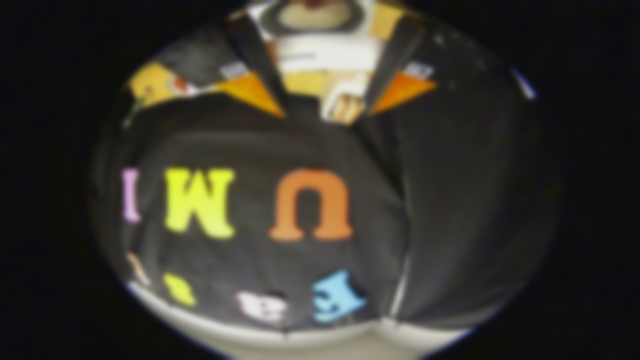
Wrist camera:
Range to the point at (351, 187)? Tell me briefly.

Close to 577mm.

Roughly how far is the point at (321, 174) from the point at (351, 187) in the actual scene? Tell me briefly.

125mm or so.

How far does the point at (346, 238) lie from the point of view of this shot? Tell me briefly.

The point at (346, 238) sits about 548mm away.

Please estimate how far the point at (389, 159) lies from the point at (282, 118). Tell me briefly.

Roughly 482mm.

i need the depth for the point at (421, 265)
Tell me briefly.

462mm or so.

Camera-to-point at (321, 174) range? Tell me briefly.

That's 560mm.

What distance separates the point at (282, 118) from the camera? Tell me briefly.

Roughly 570mm from the viewpoint.

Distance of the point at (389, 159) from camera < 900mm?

Yes.

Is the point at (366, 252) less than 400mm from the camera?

No.

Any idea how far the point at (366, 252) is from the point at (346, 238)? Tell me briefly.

I'd say 120mm.

